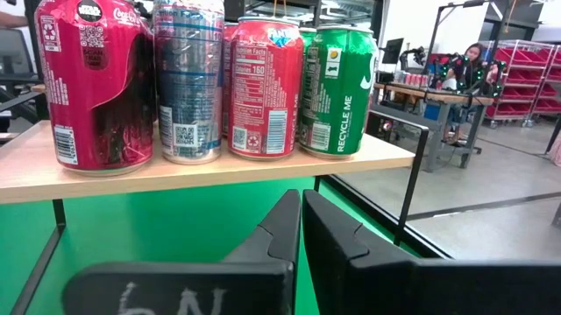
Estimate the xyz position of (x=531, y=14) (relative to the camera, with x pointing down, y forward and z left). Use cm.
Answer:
(-197.7, 398.0, -357.3)

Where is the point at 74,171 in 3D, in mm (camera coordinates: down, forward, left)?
(12, 203, 147)

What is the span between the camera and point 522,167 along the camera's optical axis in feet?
10.299

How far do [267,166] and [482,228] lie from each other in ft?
7.351

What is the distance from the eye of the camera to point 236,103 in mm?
243

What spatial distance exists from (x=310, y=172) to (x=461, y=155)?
3.638 meters

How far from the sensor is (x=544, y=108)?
467.4 cm

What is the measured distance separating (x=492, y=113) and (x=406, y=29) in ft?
6.303

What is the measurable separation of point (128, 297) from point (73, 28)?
19.6 cm

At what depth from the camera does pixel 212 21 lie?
0.706ft

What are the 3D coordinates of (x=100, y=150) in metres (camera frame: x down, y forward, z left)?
(-0.003, 0.201, 0.127)

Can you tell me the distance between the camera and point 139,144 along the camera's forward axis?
0.722ft

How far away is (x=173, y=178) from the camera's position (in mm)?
231

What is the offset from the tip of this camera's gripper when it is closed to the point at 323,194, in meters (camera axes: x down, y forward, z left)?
(0.053, 0.393, -0.069)

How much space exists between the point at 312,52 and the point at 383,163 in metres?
0.146

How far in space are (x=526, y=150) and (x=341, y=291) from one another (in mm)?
5022

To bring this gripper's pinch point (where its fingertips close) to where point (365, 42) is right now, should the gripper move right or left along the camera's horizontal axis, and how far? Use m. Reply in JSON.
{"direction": "right", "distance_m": 0.066}

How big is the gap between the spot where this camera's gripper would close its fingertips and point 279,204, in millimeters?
22

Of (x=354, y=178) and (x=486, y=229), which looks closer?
(x=486, y=229)

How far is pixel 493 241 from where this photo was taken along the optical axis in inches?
71.18

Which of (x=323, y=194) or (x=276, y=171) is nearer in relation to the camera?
(x=276, y=171)

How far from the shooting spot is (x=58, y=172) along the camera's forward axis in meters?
0.215

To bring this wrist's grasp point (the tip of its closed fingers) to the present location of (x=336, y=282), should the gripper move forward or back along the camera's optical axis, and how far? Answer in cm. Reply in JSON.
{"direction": "back", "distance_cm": 4.2}

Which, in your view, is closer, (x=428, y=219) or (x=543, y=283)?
(x=543, y=283)

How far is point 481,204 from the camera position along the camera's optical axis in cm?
226.5

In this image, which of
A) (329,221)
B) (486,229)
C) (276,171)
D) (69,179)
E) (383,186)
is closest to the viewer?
(329,221)

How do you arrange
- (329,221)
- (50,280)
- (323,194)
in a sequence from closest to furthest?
(329,221) < (50,280) < (323,194)
